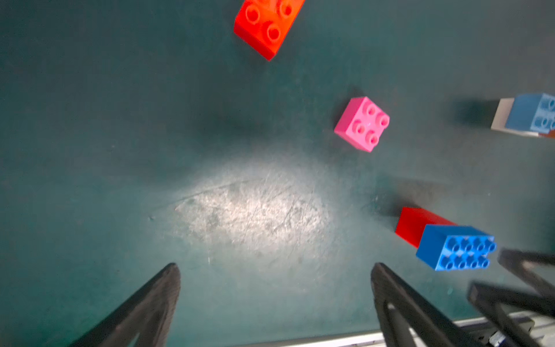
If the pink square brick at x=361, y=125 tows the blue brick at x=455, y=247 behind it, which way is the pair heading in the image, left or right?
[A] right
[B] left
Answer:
[B] left
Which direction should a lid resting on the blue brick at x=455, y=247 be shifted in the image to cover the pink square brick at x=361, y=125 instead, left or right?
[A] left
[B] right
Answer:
[A] left
